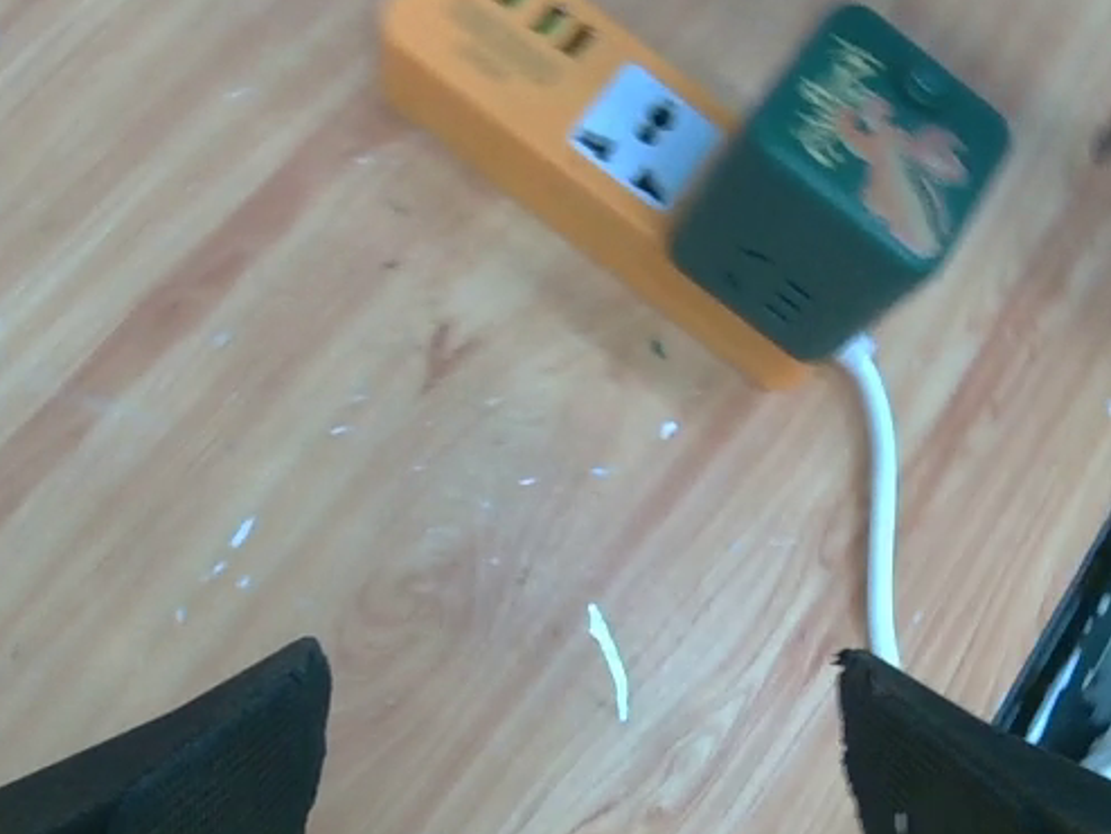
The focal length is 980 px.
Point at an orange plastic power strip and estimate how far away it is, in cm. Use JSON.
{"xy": [548, 98], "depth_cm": 27.0}
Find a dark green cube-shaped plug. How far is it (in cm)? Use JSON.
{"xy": [828, 210], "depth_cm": 21.6}
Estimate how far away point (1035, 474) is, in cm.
32.6
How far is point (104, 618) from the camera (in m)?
0.25
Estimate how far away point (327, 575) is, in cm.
26.3
